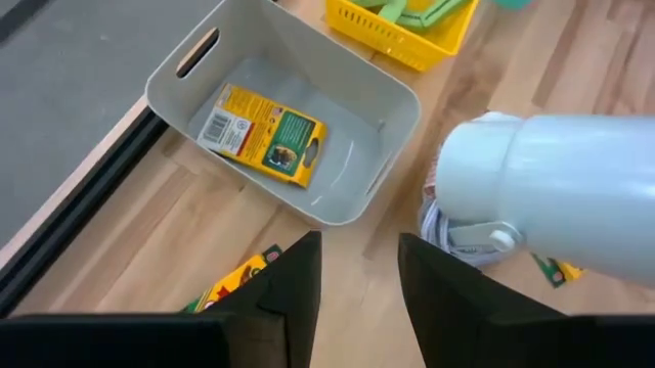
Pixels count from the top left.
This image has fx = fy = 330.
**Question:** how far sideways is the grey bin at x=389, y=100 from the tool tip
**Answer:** right: 4.3 cm

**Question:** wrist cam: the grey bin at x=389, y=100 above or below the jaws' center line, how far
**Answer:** up: 2.6 cm

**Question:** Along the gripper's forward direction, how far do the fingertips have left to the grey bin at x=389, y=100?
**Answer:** around 21.8 cm

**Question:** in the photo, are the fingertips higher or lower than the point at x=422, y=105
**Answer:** lower

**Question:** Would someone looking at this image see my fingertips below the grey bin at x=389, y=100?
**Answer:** yes

